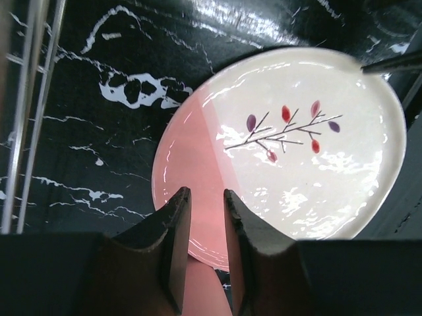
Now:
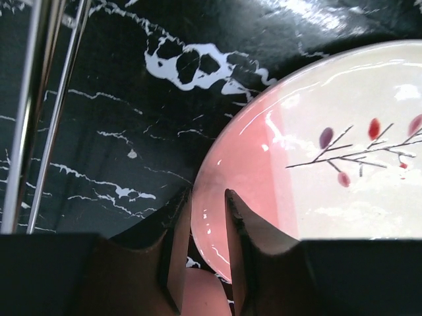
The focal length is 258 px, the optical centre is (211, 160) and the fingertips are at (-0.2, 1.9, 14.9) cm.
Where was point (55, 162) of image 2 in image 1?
[36, 175]
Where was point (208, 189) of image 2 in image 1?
[163, 184]
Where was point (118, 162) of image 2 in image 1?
[89, 170]
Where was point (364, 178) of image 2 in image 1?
[288, 153]
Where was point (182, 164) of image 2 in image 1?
[140, 166]
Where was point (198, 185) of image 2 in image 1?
[154, 181]
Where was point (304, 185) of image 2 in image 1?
[242, 163]
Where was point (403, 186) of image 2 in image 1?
[319, 159]
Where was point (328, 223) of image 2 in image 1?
[268, 195]
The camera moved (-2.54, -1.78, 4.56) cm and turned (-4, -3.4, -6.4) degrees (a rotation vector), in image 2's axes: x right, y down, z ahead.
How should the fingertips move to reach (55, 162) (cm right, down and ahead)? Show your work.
In image 1: (36, 175)
Lens distortion: small
Without the rotation = (36, 175) rotated by (4, 3.4, 6.4) degrees = (58, 139)
Shift in y = 139 - 162 = -23 px
Pixels from centre = 139 - 160 = -21 px
Depth = (focal length · move down - pixels from centre · move ahead) / shift = (258 · (-1.78) - (-21) · 4.56) / (-23) = (-459.24 - (-95.76)) / (-23) = -363.48 / (-23) = 15.8 cm
Right of the camera = (x - centre x) · depth / focal length = (55 - 211) · 15.8 / 258 = -9.6 cm
Down from the camera = (y - centre y) · depth / focal length = (162 - 160) · 15.8 / 258 = 0.1 cm
From the fingertips = (right, down, depth) - fingertips = (-9.6, 0.1, 15.8) - (-0.2, 1.9, 14.9) = (-9.4, -1.8, 0.9) cm
Between the fingers? no
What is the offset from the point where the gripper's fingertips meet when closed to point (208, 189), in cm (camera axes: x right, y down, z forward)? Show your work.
In image 1: (163, 184)
Lens distortion: small
Without the rotation = (163, 184) rotated by (4, 3.4, 6.4) degrees = (177, 161)
Shift in x = 177 - 208 = -31 px
Pixels from centre = 177 - 211 = -34 px
Depth = (focal length · move right - pixels from centre · move ahead) / shift = (258 · (-2.54) - (-34) · 4.56) / (-31) = (-655.32 - (-155.04)) / (-31) = -500.28 / (-31) = 16.1 cm
Right of the camera = (x - centre x) · depth / focal length = (208 - 211) · 16.1 / 258 = -0.2 cm
Down from the camera = (y - centre y) · depth / focal length = (189 - 160) · 16.1 / 258 = 1.8 cm
From the fingertips = (right, down, depth) - fingertips = (-0.2, 1.8, 16.1) - (-0.2, 1.9, 14.9) = (0.0, -0.1, 1.2) cm
Between the fingers? maybe
